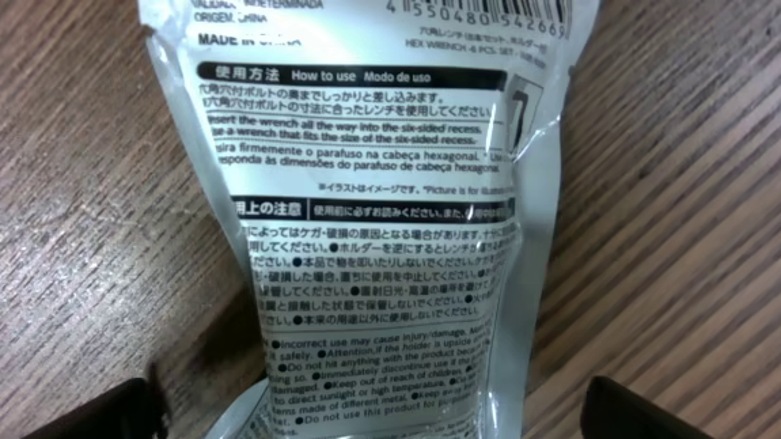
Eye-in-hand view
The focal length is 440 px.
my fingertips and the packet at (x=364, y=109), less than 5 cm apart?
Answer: No.
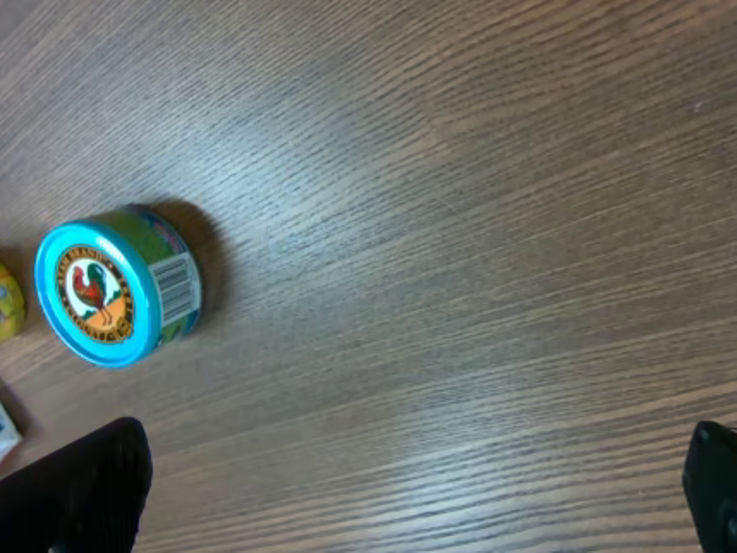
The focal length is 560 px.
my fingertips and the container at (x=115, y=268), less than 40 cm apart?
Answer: Yes.
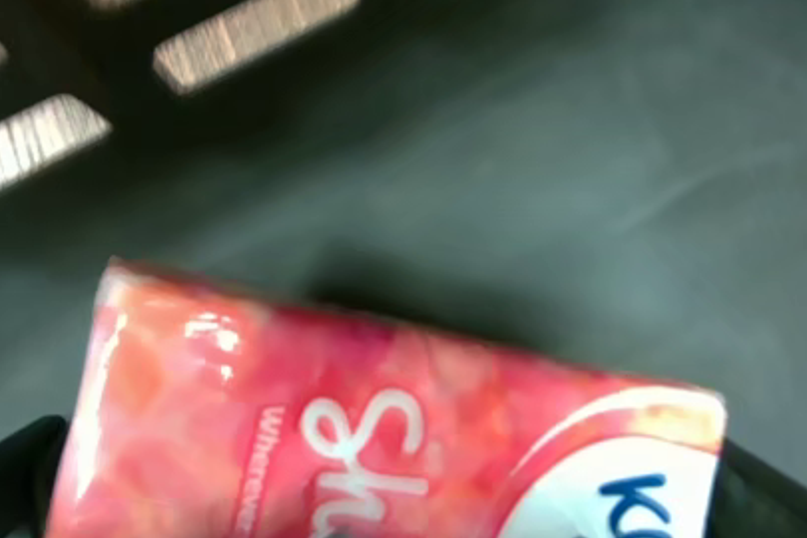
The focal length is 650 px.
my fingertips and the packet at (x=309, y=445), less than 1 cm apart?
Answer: No.
